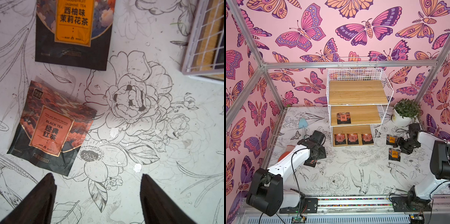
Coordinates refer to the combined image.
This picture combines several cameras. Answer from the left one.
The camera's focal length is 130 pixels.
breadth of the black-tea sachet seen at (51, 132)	0.074 metres.
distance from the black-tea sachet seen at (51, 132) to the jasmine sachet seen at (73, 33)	0.103 metres.
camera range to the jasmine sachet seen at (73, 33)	0.129 metres.
